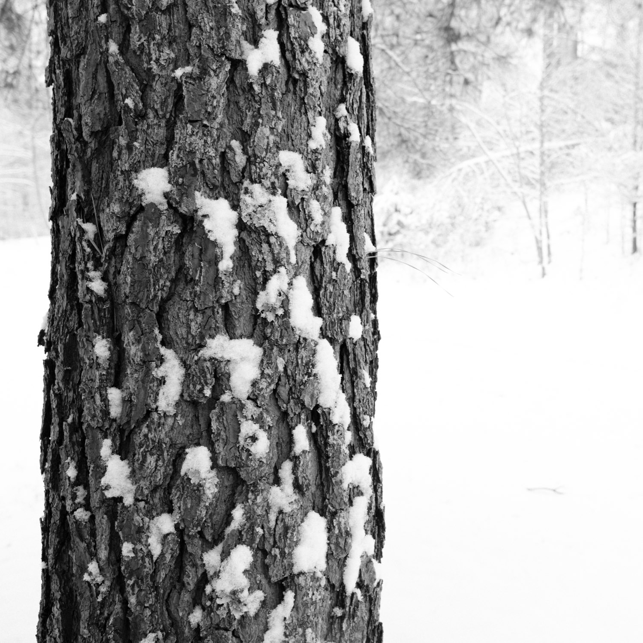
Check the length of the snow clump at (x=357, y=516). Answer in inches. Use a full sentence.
The overall length of the snow clump at (x=357, y=516) works out to 5.7 inches.
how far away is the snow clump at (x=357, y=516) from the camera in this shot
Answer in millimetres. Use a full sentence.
In camera coordinates, the snow clump at (x=357, y=516) has a depth of 828 millimetres.
